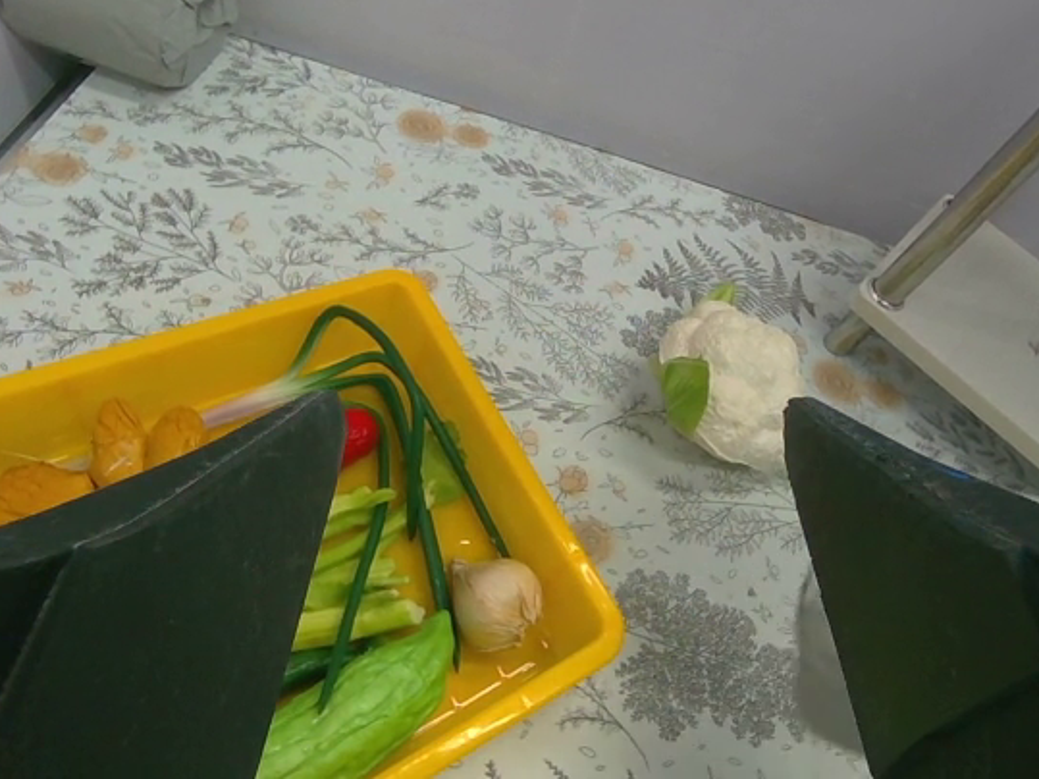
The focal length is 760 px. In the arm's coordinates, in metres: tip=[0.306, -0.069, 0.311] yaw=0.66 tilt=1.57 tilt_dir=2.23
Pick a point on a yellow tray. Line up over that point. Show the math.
Yellow tray: at (201, 365)
Going straight down, the gripper lands at: (392, 702)
Gap right in the picture ≈ -0.123 m
Gap up in the picture ≈ 0.153 m
Picture right, in the arm's axes = (cos(yaw), sin(yaw)) = (cos(0.66), sin(0.66)) = (0.790, 0.613)
Picture up, in the arm's axes = (-sin(yaw), cos(yaw)) = (-0.613, 0.790)
Move = gap right × picture right + gap up × picture up = -0.123 × (0.790, 0.613) + 0.153 × (-0.613, 0.790) = (-0.191, 0.045) m
Target = tip + move = (0.306, -0.069) + (-0.191, 0.045) = (0.115, -0.024) m
Distance to move = √((-0.191)² + 0.045²) = 0.196 m
Already lined up (within 0.02 m)? 0.196 ≥ 0.02, so no
